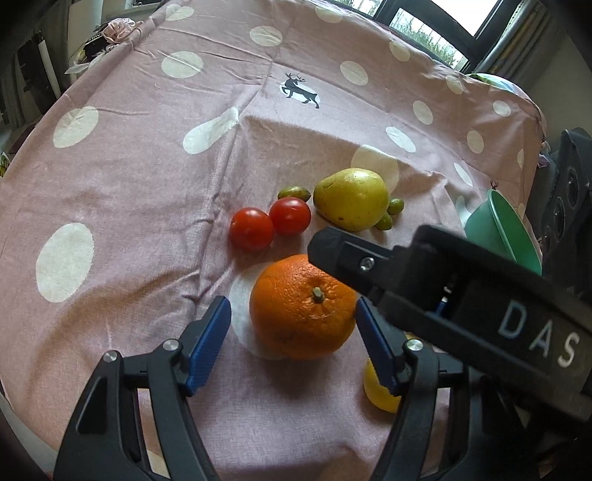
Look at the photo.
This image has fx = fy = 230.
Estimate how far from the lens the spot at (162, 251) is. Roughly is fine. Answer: 12 cm
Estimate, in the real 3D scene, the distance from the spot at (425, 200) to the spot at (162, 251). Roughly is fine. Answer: 28 cm
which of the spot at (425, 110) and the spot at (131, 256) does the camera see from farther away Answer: the spot at (425, 110)
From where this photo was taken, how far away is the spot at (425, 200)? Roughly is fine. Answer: 25 cm
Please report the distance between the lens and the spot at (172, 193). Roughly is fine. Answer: 15 cm
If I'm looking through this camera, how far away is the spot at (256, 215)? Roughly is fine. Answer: 15 cm
